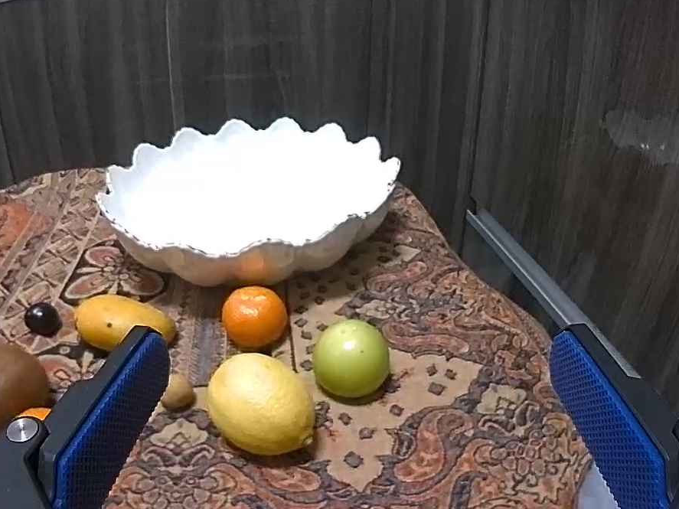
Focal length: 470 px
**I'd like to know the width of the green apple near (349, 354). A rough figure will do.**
roughly 2 inches

